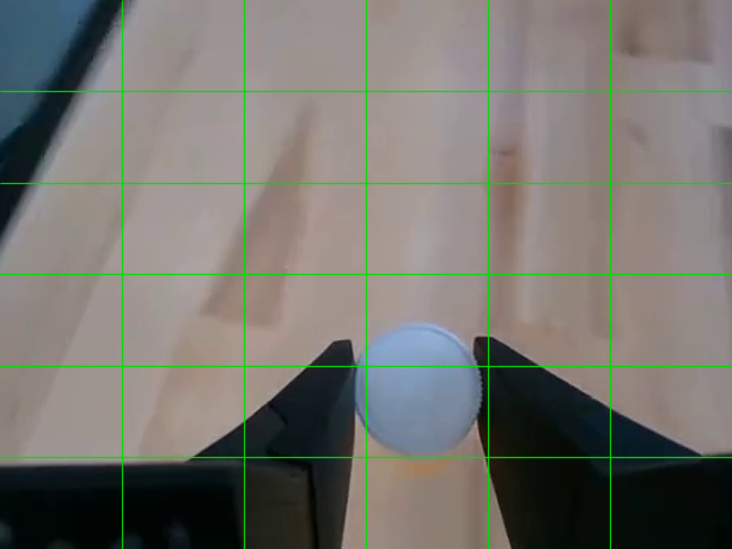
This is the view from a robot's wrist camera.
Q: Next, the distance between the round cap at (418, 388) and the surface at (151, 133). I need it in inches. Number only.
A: 8.1
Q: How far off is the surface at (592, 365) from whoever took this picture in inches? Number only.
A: 7.3
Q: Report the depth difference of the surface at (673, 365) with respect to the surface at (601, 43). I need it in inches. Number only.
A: -2.7
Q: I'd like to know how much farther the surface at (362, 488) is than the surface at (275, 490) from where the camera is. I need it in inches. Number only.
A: 4.9
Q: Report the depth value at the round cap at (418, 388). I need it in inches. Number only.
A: 3.8
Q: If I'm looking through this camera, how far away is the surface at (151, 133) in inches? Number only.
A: 9.5
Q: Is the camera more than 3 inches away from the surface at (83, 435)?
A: Yep.
